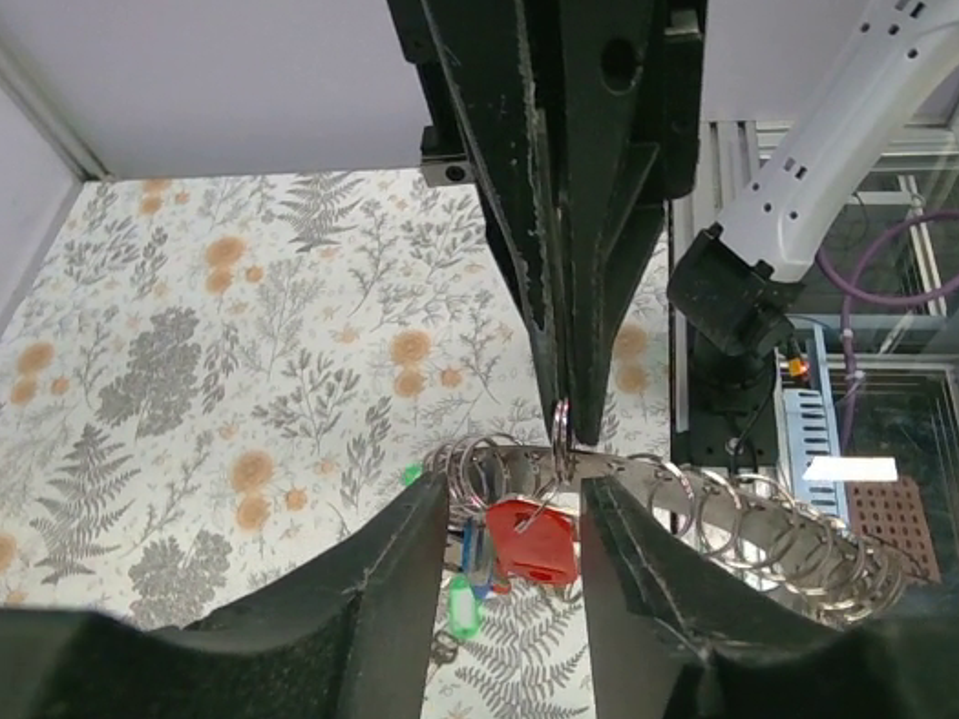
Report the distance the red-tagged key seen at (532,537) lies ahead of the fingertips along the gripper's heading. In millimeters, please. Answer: Around 5 millimeters
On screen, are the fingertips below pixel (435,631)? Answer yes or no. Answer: No
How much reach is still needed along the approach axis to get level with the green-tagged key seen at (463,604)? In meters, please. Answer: Around 0.147 meters
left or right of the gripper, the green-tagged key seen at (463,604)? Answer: Left
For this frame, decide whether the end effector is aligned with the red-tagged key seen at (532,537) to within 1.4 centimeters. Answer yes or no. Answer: No
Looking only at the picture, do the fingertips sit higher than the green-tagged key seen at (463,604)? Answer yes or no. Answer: Yes
